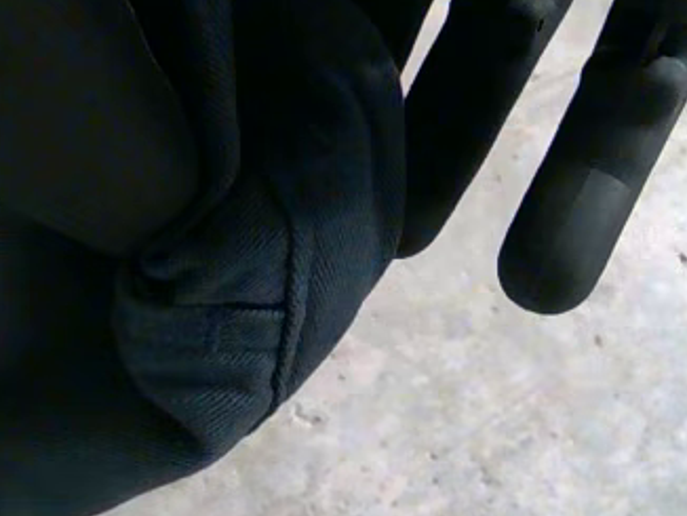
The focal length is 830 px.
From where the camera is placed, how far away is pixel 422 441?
2.382 feet

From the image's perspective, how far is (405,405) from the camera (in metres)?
0.734

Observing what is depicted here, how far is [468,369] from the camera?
747 millimetres

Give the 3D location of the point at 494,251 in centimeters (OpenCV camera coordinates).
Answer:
(13.8, -0.5, 77.8)

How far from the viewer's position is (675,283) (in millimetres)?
786

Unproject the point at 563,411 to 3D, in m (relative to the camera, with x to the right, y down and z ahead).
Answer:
(0.194, 0.137, 0.744)

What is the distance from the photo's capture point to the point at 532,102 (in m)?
0.825

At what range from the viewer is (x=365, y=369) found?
73.9 cm

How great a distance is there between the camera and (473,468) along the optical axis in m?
0.723

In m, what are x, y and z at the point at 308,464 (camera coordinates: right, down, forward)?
(-0.030, 0.178, 0.711)

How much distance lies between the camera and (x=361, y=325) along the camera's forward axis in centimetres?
74.8

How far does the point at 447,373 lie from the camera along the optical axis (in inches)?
29.34
